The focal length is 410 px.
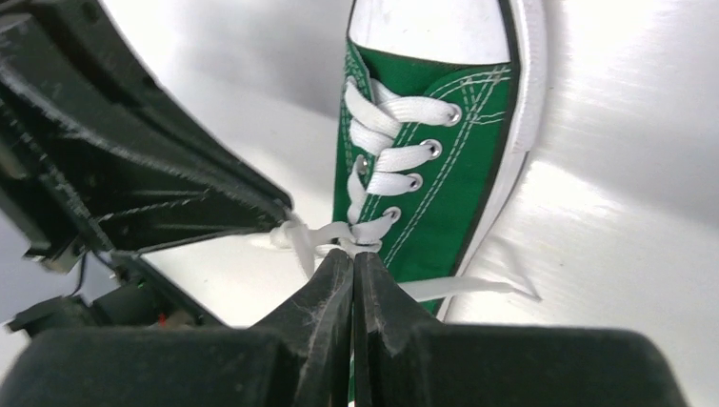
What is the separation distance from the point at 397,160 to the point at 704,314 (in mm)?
145

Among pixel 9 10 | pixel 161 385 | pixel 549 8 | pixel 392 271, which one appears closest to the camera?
pixel 161 385

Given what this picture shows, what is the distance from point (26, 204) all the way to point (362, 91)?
0.14 metres

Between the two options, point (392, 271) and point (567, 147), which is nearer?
point (567, 147)

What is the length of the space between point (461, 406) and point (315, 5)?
24.1 centimetres

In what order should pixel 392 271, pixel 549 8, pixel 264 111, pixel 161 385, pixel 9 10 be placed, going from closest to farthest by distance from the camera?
pixel 161 385
pixel 9 10
pixel 549 8
pixel 392 271
pixel 264 111

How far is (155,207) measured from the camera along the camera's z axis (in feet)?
0.61

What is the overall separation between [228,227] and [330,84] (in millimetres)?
109

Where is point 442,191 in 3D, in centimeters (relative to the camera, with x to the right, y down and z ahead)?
(3.8, -0.6, 18.7)

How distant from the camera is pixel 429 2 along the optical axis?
153 mm

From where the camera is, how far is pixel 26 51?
0.13 meters

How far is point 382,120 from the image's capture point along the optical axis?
0.582 feet

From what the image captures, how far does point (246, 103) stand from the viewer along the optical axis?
300 mm

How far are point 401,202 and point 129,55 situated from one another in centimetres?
13.0

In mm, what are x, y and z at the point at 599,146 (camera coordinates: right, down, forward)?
(102, -24, 173)

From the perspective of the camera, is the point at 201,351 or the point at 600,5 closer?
the point at 201,351

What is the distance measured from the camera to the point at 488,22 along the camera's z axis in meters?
0.15

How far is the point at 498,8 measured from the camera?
0.479 ft

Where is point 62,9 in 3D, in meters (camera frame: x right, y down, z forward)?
(-0.105, -0.069, 0.145)

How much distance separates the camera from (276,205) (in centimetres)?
18.7

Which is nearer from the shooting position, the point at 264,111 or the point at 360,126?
the point at 360,126

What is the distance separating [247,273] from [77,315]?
21.7 centimetres

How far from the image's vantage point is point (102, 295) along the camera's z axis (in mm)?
520
